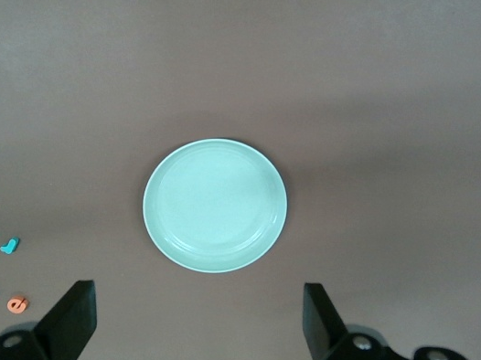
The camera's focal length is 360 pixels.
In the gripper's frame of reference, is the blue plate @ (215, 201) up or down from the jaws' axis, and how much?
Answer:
down by 3.6 cm
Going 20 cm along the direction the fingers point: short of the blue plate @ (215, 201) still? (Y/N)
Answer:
Y
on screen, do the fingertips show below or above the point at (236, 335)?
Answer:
above
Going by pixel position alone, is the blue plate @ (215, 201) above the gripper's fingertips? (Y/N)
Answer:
Y
